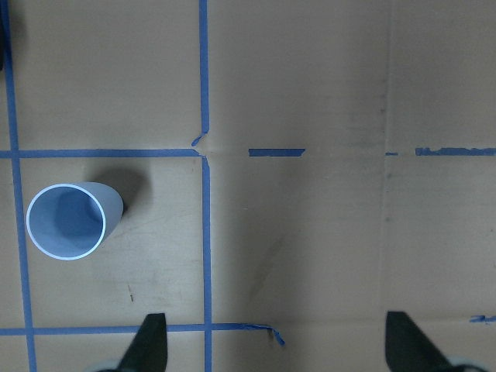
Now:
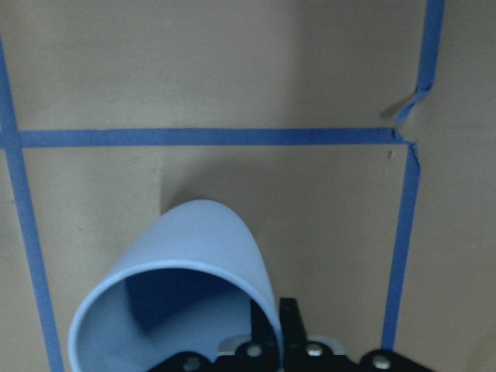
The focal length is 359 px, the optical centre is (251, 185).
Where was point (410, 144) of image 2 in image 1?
[202, 156]
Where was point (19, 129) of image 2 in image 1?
[19, 149]
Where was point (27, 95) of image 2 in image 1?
[24, 134]
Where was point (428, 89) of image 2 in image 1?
[207, 132]
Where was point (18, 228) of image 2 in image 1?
[13, 198]
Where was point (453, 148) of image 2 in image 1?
[224, 159]
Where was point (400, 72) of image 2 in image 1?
[193, 124]
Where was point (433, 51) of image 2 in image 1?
[207, 115]
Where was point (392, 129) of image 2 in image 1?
[193, 150]
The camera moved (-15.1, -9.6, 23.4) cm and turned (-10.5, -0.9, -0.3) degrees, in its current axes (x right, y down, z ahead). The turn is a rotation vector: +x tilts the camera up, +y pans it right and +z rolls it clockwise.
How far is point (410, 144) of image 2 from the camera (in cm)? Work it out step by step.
In image 1: (202, 156)
Lens distortion: small
Corrected for the turn = (202, 156) rotated by (10.5, 0.9, 0.3) degrees = (207, 88)
Disparity in x = 207 − 410 = -203 px
Pixels from centre = 207 − 251 = -44 px
Depth = (focal length × move right − pixels from centre × move ahead) / disparity = (359 × (-15.1) − (-44) × 23.4) / (-203) = (-5420.9 − (-1029.6)) / (-203) = -4391.3 / (-203) = 21.6 cm
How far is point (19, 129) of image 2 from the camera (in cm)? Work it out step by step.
In image 1: (19, 149)
Lens distortion: small
Corrected for the turn = (19, 149) rotated by (10.5, 0.9, 0.3) degrees = (19, 80)
Disparity in y = 80 − 129 = -49 px
Pixels from centre = 80 − 185 = -105 px
Depth = (focal length × move down − pixels from centre × move ahead) / disparity = (359 × (-9.6) − (-105) × 23.4) / (-49) = (-3446.4 − (-2457)) / (-49) = -989.4 / (-49) = 20.2 cm
